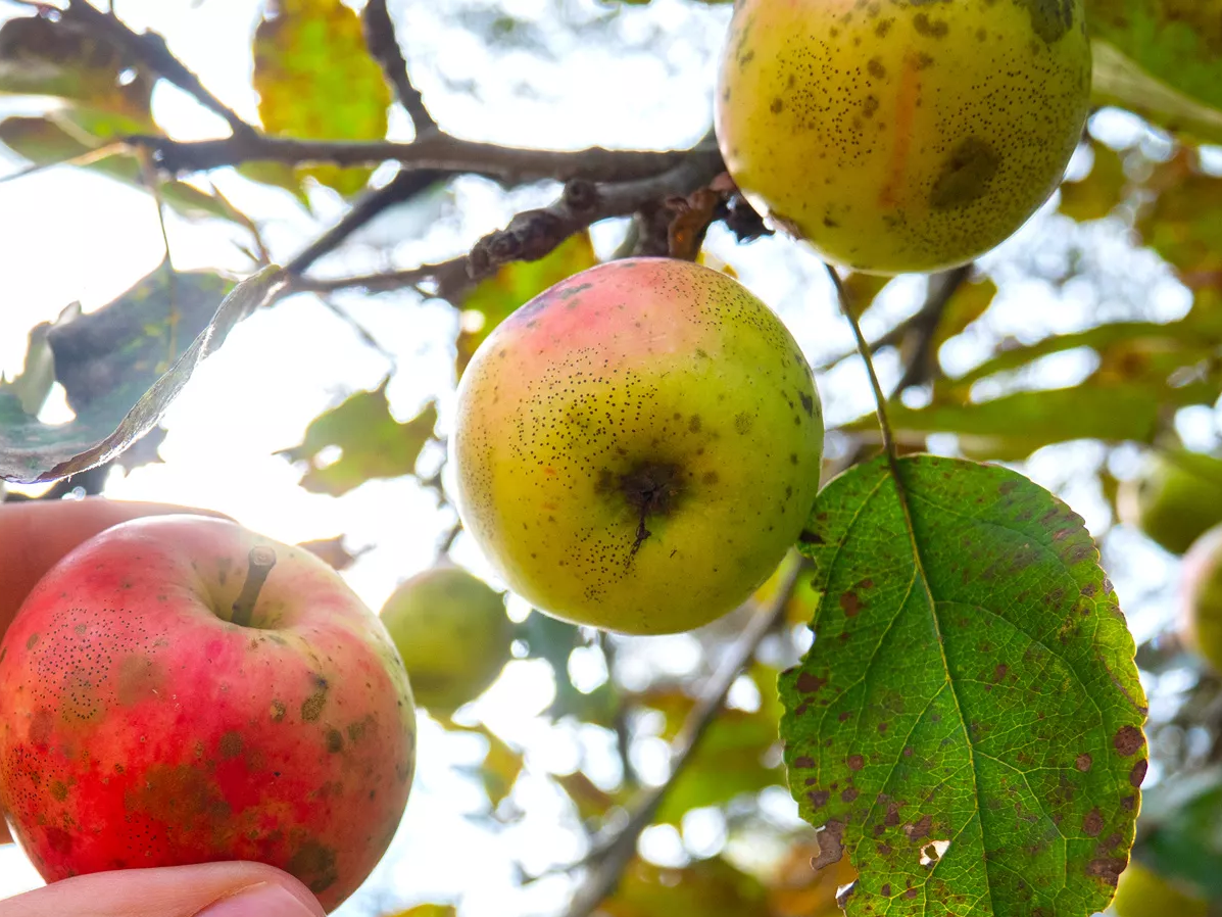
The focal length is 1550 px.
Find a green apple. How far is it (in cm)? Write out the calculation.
Position in the image: (639, 444)
Opposite edges: (534, 607), (740, 286)
Size in pixels = √((740 − 534)² + (607 − 286)²) = 381 px
True size ≈ 5.1 cm
Distance = focal length × true size / size in pixels = 1550 × 5.1 / 381 = 20.7 cm
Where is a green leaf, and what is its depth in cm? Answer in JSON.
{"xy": [967, 724], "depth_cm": 20.3}
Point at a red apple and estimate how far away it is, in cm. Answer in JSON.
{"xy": [199, 708], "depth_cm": 20.7}
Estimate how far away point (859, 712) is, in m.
0.210
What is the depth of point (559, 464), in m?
0.205
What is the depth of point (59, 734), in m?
0.210
